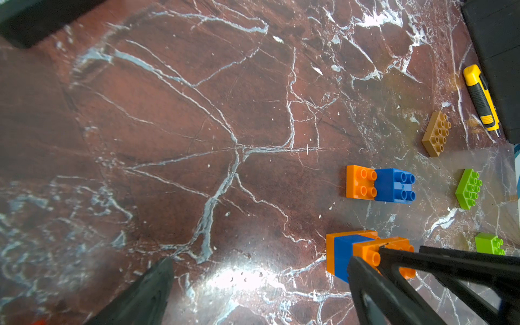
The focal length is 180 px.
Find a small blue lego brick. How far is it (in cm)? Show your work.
Pixel: (392, 184)
Edges: (374, 184), (411, 187)
Size in the image = √((411 - 374)² + (187 - 184)²) = 37 px
True size ≈ 3.7 cm
Depth = focal length · true size / size in the image = 180 · 3.7 / 37 = 18.0 cm
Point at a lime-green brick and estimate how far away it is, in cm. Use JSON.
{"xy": [468, 188], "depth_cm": 29.9}
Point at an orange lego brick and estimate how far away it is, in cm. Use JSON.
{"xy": [361, 176], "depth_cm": 18.2}
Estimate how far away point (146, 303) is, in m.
0.075
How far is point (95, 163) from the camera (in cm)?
10.5
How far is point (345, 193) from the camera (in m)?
0.190
